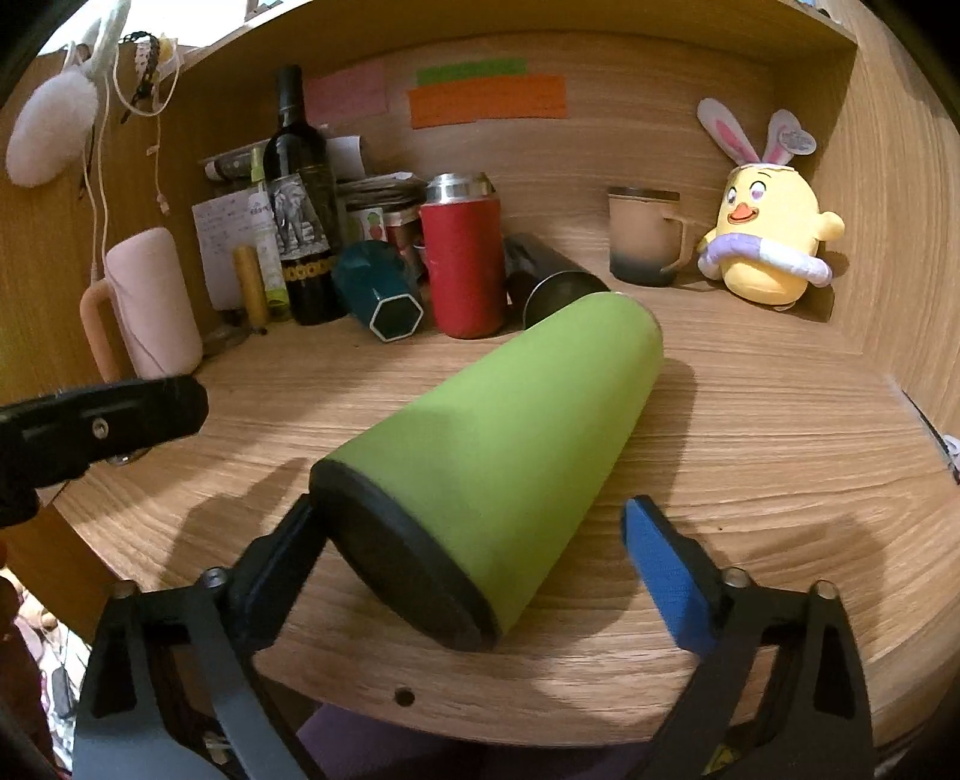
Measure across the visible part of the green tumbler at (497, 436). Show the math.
Real size ≈ 5.8 cm
Opposite edges: (458, 374), (566, 545)
Apparent size = √((566 − 458)² + (545 − 374)²) = 202 px
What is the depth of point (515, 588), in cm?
7.4
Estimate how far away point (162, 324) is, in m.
0.25
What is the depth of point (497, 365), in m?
0.12
